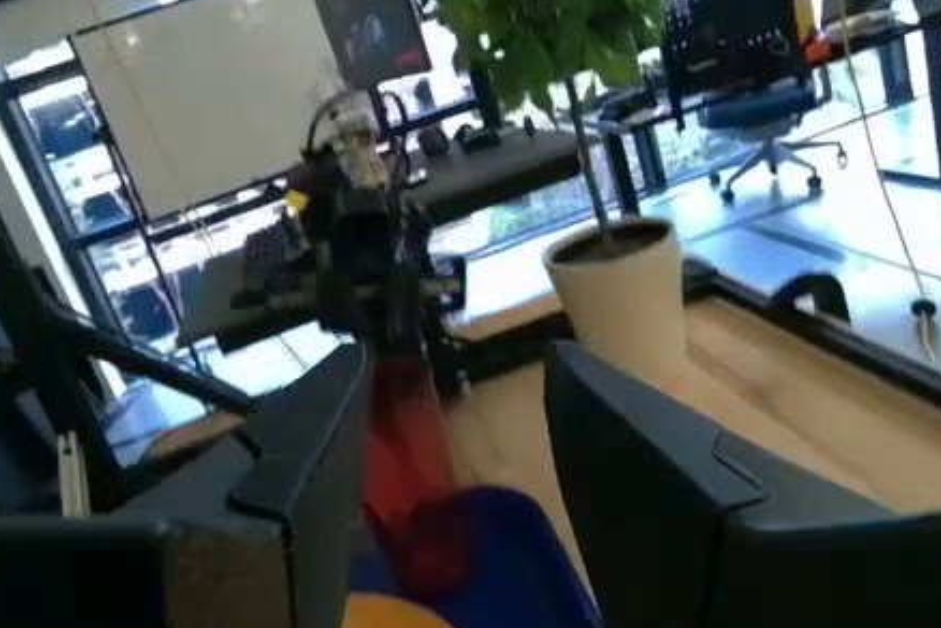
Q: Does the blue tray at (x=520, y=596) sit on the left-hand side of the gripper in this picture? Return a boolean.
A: false
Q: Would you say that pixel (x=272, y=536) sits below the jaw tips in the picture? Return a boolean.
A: true
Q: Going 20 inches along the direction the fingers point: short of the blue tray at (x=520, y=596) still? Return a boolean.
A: false
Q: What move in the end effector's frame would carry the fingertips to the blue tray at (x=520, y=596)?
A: right by 3.0 inches, then down by 13.3 inches, then forward by 10.7 inches
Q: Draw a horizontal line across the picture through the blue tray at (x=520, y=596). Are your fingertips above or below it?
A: above
